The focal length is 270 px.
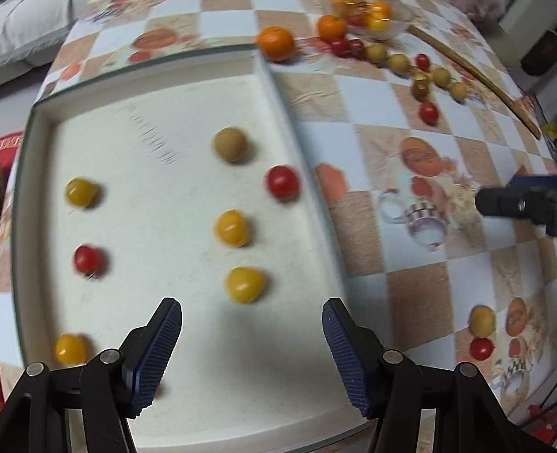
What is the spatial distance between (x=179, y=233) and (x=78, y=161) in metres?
0.111

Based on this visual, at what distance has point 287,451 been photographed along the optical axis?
0.117 meters

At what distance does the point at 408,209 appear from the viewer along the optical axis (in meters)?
0.207

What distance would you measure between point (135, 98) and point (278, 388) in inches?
9.95

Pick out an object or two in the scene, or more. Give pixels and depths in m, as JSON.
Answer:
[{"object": "shallow white rectangular tray", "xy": [205, 439], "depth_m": 0.135}, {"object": "red tomato", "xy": [282, 182], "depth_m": 0.171}]

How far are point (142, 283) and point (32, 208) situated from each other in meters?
0.112

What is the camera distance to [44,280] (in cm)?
14.2

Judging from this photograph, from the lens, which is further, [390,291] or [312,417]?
[390,291]

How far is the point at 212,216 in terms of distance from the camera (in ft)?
0.580

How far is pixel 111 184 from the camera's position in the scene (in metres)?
0.171

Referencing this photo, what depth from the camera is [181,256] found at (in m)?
0.166

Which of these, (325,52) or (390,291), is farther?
(325,52)

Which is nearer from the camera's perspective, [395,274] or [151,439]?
[151,439]

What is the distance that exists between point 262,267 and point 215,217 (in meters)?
0.045

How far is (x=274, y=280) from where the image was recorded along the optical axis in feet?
0.563

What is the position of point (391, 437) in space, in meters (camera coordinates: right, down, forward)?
(0.028, 0.048, 0.045)

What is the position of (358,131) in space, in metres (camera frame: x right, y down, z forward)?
(0.071, -0.082, 0.220)

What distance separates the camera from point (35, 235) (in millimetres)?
143
